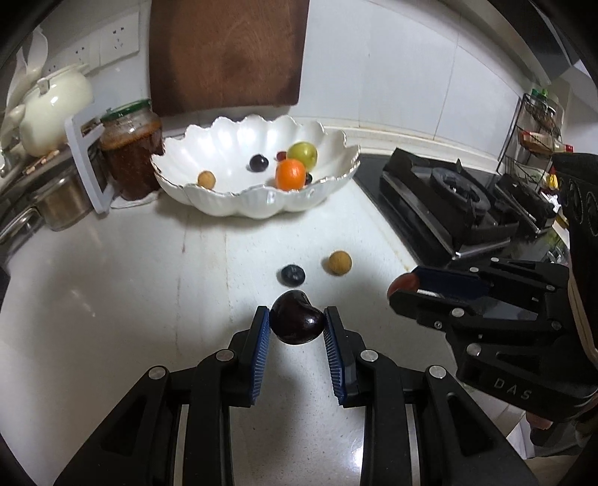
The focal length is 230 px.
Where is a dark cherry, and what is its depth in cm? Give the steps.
Location: (295, 321)
Endpoints: (276, 299), (313, 339)
Apparent size = sqrt((313 - 276)^2 + (339 - 299)^2) = 54 px
Physical size: about 2.8 cm
Distance = focal length * physical size / apparent size = 230 * 2.8 / 54 = 11.9 cm
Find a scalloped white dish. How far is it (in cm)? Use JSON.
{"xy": [221, 149], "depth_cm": 35.7}
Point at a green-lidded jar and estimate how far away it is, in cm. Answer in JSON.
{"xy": [131, 137], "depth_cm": 21.9}
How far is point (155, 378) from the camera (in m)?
0.060
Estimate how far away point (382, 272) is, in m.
0.231
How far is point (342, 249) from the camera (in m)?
0.250
